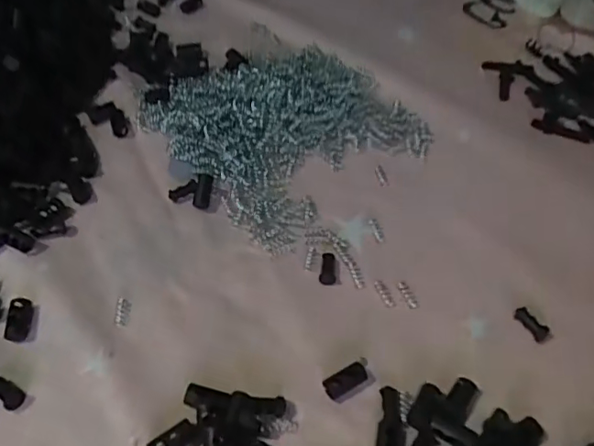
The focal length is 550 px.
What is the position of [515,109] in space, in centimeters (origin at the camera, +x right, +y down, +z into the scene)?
(14.4, -7.5, 36.3)

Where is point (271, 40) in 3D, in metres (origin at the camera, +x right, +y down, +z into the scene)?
(-0.018, -0.133, 0.404)

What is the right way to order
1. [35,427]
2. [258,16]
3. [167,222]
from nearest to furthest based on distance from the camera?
1. [35,427]
2. [167,222]
3. [258,16]

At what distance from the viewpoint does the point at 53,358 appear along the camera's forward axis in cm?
24.2

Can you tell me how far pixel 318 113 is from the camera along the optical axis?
338 mm

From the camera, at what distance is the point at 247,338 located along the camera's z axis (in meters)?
0.254

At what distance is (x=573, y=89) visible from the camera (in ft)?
1.227

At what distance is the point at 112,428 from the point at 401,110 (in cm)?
24.5

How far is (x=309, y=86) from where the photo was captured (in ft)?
1.142

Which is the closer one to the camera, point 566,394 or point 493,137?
point 566,394

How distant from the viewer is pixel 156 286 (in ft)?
0.880

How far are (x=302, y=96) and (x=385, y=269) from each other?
0.416 feet

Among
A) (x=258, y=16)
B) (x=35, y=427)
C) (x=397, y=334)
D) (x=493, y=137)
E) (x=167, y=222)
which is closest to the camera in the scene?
(x=35, y=427)

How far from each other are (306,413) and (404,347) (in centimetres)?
5.6

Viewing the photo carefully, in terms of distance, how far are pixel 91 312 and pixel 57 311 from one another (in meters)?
0.016

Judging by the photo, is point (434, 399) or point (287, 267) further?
point (287, 267)

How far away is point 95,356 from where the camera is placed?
0.791 ft

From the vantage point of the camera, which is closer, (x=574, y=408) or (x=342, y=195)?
(x=574, y=408)

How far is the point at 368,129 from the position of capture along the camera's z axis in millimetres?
341

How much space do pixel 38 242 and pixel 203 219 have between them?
0.083 m

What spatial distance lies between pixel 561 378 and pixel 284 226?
0.148 m

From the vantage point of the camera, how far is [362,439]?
224mm

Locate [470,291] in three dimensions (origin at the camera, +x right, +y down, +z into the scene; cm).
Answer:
(8.6, 3.4, 27.3)
